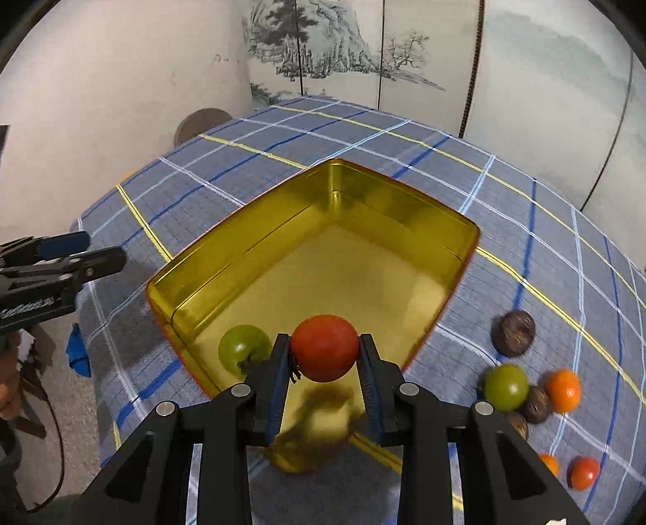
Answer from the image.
the green tomato at x=242, y=347 camera range ... 150 millimetres
the red tomato at x=325, y=347 depth from viewpoint ... 99 millimetres
less depth (the gold tin at x=408, y=211 vs pixel x=370, y=114) ... the gold tin at x=408, y=211
pixel x=441, y=284 depth estimate ... 214 millimetres
pixel x=322, y=84 camera range ... 1124 millimetres
camera-to-pixel x=129, y=253 distance ... 255 millimetres
pixel x=303, y=259 depth estimate ... 236 millimetres
